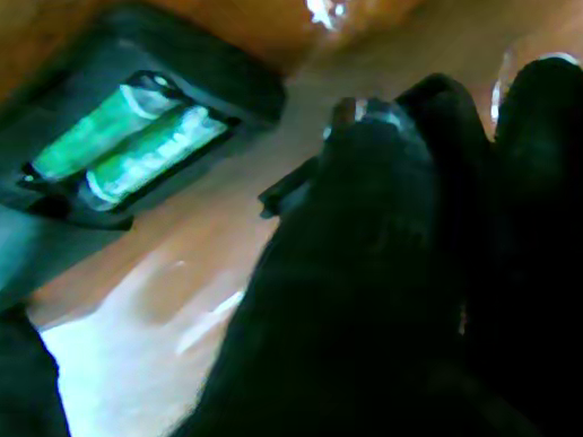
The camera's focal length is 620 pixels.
### What's the depth to point (228, 254)?
1: 134 millimetres 2: 209 millimetres
2

### As seen in the photo, which lies farther from the camera: point (97, 118) or point (568, 90)?
1: point (568, 90) 2: point (97, 118)
2

### What depth would a depth sensor at the camera report for point (11, 234)?
1: 92 millimetres 2: 167 millimetres
2

### Point (42, 221) vs point (323, 395), which is nearer the lens?
1: point (42, 221) 2: point (323, 395)
2

### What's the range from the camera to point (459, 70)?
1: 64 millimetres 2: 141 millimetres 3: 30 millimetres
2

### I want to know how far point (97, 118) is from point (42, 221).
1: 79 millimetres 2: 39 millimetres 3: 159 millimetres
2

